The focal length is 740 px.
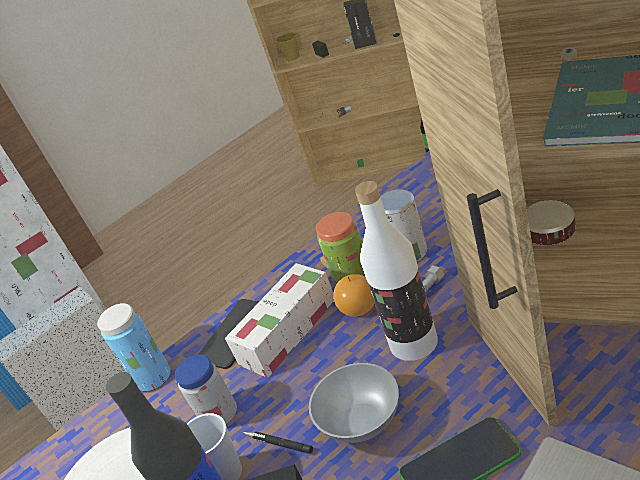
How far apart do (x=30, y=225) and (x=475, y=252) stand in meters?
1.99

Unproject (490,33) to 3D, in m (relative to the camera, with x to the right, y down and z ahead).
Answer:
(0.147, -0.178, 0.639)

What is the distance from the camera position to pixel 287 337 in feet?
3.93

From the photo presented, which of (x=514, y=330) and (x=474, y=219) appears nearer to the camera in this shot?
(x=474, y=219)

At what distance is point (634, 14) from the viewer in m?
1.03

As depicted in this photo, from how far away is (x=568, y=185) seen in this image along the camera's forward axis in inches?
49.28

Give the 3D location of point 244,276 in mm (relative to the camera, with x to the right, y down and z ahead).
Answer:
(-304, 147, 2983)

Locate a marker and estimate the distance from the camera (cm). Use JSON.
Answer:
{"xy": [280, 441], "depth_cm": 106.3}

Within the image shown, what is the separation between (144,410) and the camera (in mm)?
838

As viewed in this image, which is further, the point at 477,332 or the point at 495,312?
the point at 477,332

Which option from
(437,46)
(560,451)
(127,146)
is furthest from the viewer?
(127,146)

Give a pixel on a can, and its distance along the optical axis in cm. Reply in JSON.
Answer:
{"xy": [550, 222], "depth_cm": 120.4}

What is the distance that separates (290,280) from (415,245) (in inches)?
8.76

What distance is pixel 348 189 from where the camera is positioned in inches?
127.94

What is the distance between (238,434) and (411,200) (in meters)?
0.47

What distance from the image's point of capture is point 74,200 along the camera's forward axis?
11.331ft

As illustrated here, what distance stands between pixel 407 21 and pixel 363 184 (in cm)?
23.6

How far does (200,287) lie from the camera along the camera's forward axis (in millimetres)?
3011

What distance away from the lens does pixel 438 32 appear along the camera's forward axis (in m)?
0.74
